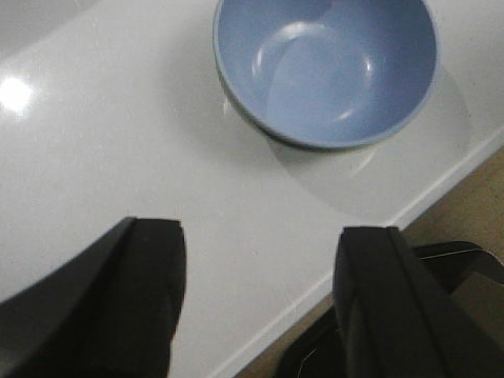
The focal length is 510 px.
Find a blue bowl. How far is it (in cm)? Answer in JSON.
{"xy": [326, 47], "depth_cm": 35.7}
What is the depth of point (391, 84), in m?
0.33
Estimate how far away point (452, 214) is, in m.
1.13
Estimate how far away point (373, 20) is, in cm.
34.5
